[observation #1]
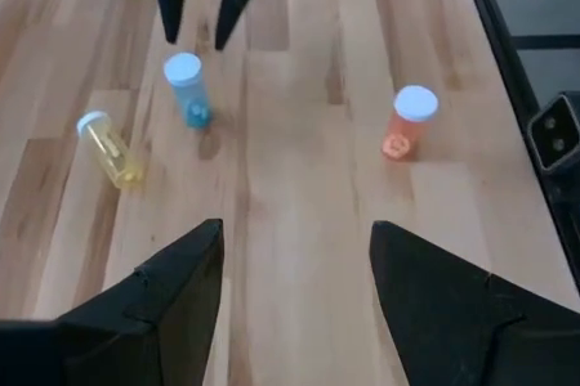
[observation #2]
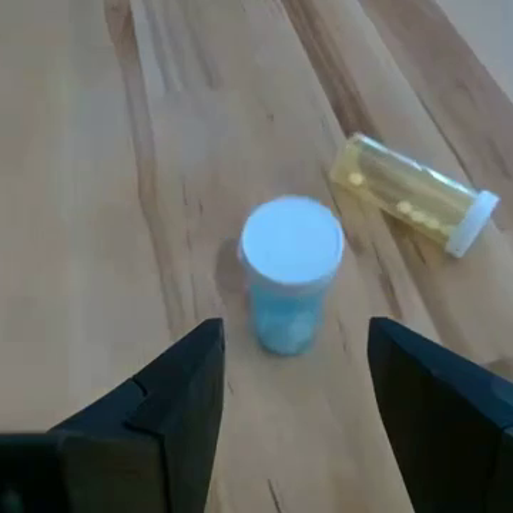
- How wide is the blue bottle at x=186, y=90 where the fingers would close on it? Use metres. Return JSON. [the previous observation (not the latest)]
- {"result_m": 0.02}
